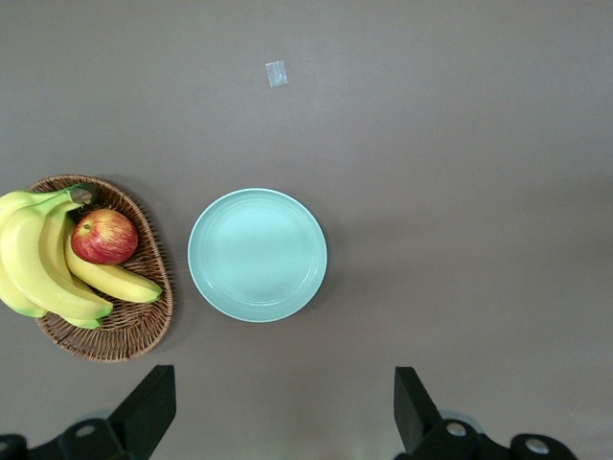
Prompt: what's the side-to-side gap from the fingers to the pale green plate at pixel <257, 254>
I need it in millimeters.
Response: Left 68 millimeters

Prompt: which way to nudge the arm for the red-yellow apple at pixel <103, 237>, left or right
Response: Left

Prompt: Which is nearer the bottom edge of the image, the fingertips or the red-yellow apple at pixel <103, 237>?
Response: The fingertips

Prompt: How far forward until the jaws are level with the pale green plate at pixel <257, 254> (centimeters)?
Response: 38.8 centimeters

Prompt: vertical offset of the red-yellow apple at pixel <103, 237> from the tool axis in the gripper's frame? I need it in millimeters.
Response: Up 32 millimeters

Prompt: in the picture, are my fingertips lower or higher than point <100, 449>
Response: Higher

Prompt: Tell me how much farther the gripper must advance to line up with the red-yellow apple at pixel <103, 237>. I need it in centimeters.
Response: 30.5 centimeters

